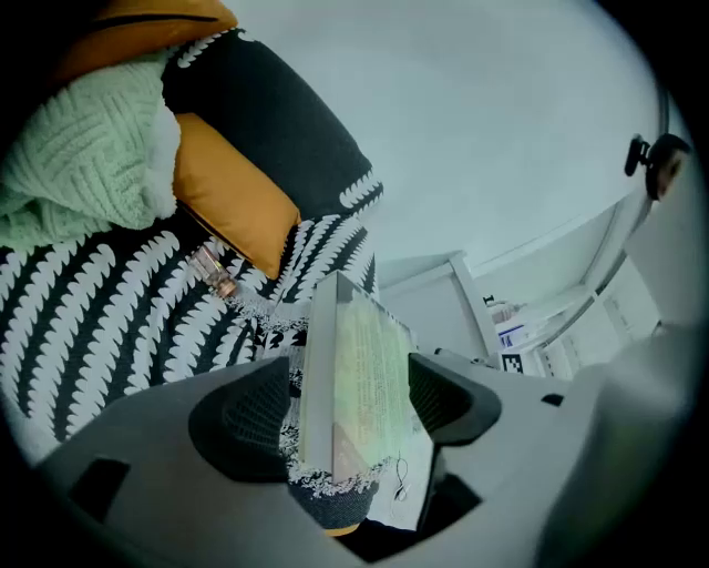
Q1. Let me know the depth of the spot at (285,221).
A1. 0.317 meters

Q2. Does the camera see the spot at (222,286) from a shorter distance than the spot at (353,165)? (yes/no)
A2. Yes

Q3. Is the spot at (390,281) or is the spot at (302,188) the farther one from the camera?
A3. The spot at (390,281)

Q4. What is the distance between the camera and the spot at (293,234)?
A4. 0.408 meters

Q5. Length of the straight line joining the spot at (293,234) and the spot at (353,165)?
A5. 0.223 meters

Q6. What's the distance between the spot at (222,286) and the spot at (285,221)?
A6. 0.173 meters

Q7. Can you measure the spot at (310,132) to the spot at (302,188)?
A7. 0.121 meters

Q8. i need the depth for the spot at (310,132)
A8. 0.277 meters

